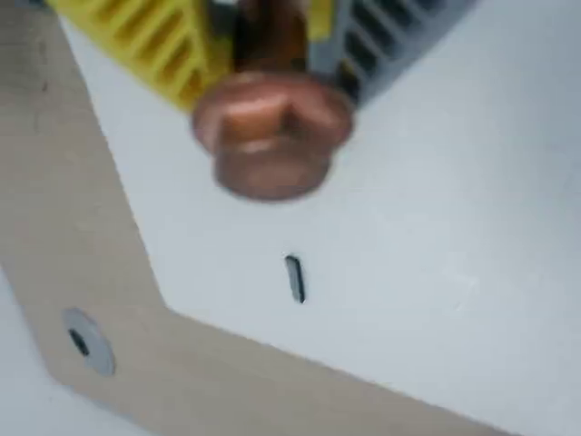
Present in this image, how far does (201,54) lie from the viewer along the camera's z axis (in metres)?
0.094

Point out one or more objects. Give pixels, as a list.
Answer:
- small sleeve (272,168)
